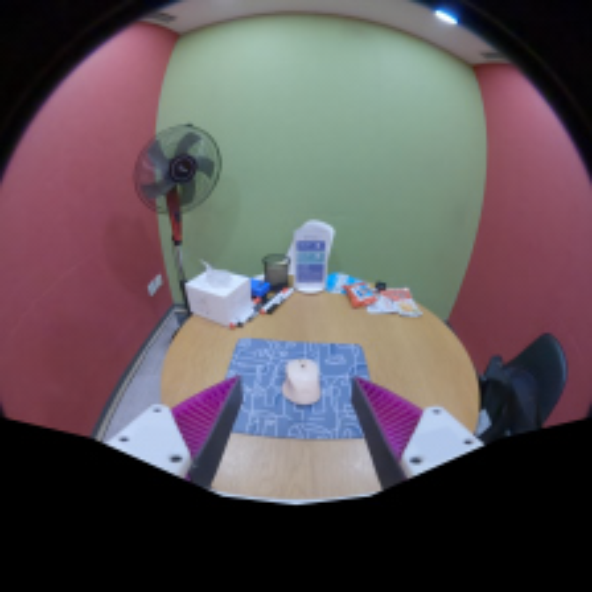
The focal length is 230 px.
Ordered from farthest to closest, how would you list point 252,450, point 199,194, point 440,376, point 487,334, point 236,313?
point 487,334 > point 199,194 > point 236,313 > point 440,376 > point 252,450

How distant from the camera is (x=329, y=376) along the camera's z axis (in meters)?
0.459

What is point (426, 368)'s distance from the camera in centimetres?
47.6

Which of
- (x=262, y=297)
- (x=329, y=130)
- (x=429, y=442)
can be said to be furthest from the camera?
(x=329, y=130)

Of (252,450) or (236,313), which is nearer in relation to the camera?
(252,450)

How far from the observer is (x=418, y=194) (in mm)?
1264

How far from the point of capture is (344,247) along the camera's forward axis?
59.01 inches

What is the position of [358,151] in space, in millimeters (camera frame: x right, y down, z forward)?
(372, -865, 1167)

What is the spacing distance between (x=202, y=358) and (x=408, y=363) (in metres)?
0.485

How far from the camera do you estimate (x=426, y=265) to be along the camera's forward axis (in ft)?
4.974

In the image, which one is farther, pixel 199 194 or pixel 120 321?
pixel 120 321

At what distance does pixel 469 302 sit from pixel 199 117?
7.707 ft

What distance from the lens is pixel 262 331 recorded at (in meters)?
0.580

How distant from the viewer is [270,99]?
39.32 inches

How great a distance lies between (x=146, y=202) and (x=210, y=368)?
86.7 centimetres

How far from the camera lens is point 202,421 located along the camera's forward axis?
0.318 ft

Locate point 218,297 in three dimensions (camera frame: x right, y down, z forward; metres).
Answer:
(-0.193, 0.005, 0.548)

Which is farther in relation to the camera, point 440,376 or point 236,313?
point 236,313

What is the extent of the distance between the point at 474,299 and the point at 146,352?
2460mm

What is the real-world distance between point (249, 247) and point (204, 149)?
755 millimetres

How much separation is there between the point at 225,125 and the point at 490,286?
2.058 m

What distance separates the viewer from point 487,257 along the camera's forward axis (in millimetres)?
1215

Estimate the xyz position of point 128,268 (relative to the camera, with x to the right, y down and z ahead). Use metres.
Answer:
(-1.060, -0.170, 1.165)
